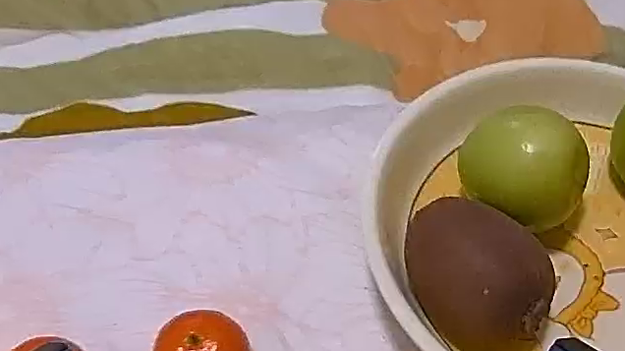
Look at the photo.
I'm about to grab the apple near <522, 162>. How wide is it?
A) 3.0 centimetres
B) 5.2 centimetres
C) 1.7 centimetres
B
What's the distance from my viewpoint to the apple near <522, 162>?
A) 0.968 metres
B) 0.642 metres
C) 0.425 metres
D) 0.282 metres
D
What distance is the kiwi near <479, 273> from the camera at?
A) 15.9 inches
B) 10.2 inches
B
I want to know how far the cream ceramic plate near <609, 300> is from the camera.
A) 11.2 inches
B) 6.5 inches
A
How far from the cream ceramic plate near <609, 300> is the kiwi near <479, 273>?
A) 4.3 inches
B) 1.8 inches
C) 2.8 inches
C
